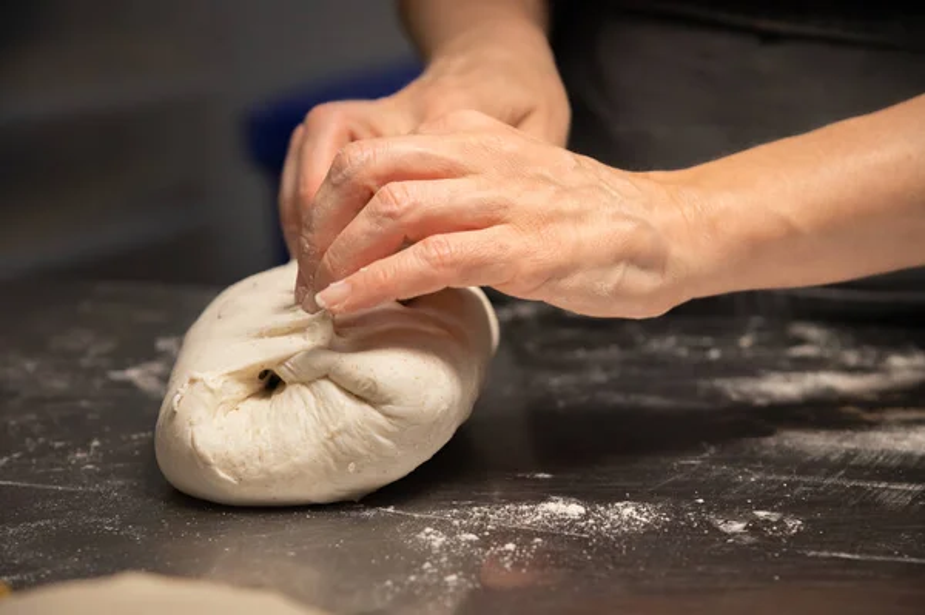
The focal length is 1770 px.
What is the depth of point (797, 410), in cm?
85.9
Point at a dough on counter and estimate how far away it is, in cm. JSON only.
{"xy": [316, 392], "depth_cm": 74.3}
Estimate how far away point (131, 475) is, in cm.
78.8
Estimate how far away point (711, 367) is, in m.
0.934
